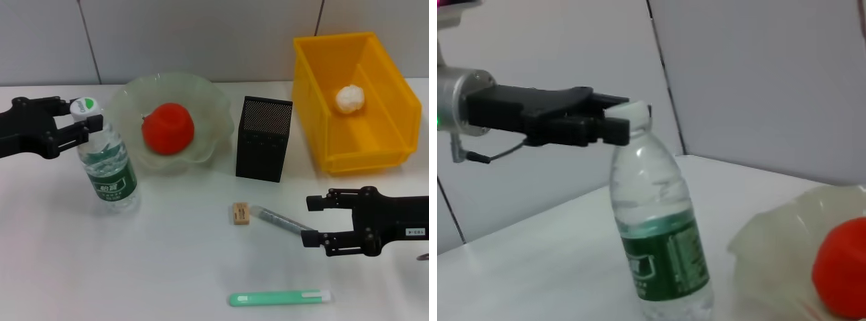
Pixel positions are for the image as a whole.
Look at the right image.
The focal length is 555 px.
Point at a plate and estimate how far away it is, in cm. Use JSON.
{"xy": [782, 247], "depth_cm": 48.5}
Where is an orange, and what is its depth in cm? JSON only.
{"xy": [841, 268], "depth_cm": 40.3}
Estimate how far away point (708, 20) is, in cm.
76.7
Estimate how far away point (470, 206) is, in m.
0.882
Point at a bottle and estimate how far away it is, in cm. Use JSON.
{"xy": [663, 247], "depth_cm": 41.9}
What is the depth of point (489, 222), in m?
0.899
